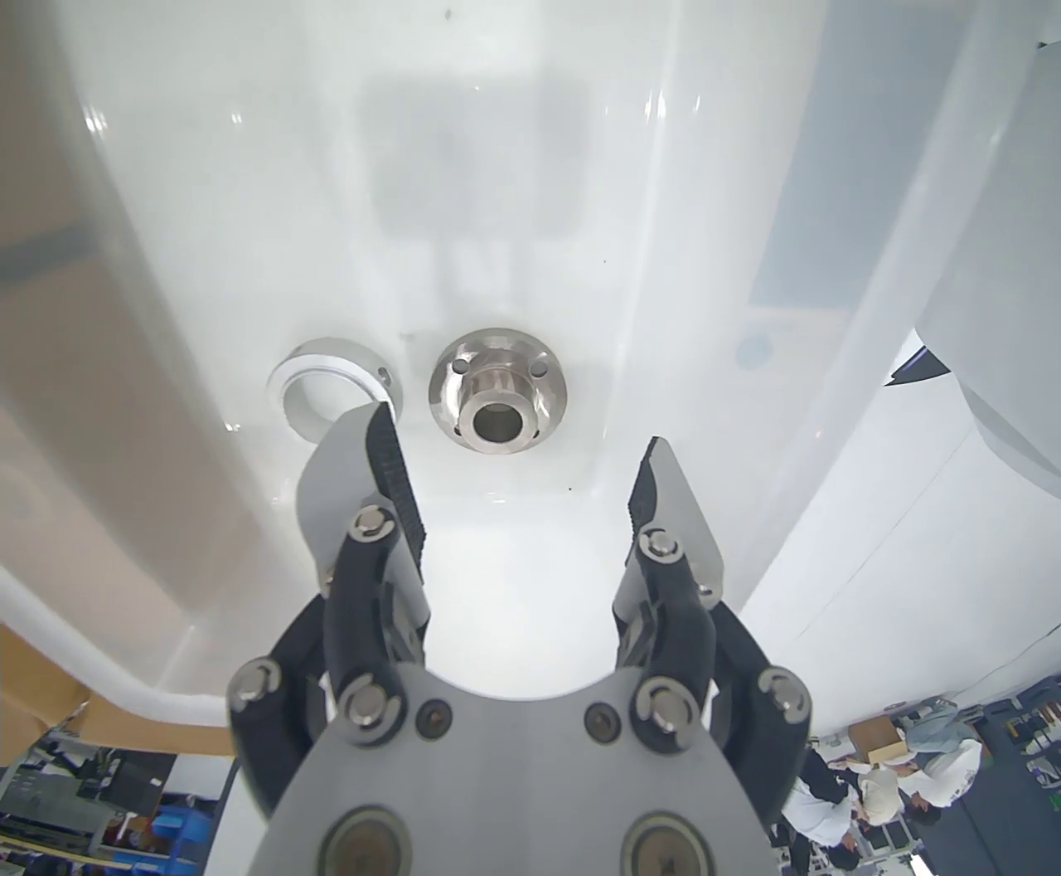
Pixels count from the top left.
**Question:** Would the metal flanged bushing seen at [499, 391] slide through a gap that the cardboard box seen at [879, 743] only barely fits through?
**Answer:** yes

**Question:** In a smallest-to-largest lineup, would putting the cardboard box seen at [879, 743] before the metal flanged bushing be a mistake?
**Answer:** yes

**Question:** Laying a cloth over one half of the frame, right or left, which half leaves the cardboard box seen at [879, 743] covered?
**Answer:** right

